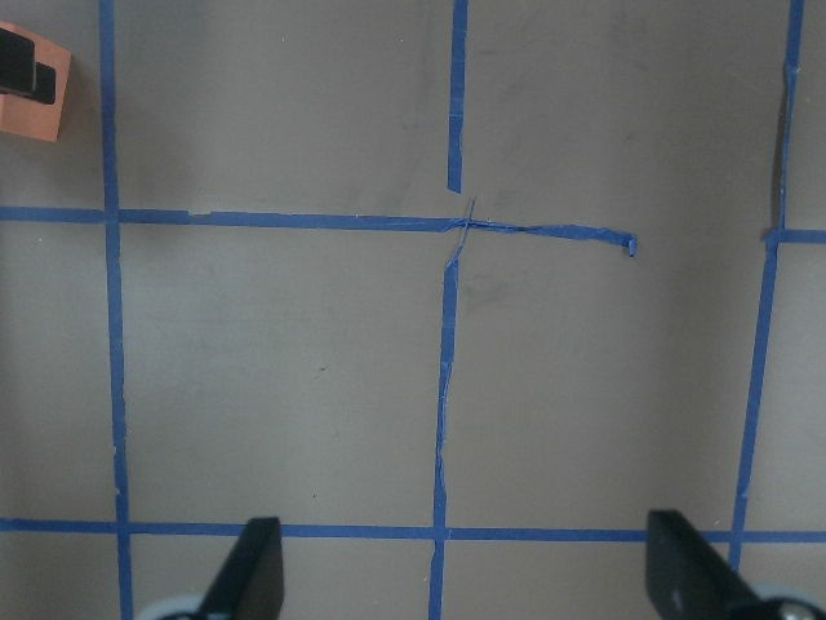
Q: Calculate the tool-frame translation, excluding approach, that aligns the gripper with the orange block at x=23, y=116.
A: Left: 0.265 m / up: 0.159 m
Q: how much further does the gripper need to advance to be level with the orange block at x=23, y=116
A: Approx. 0.237 m
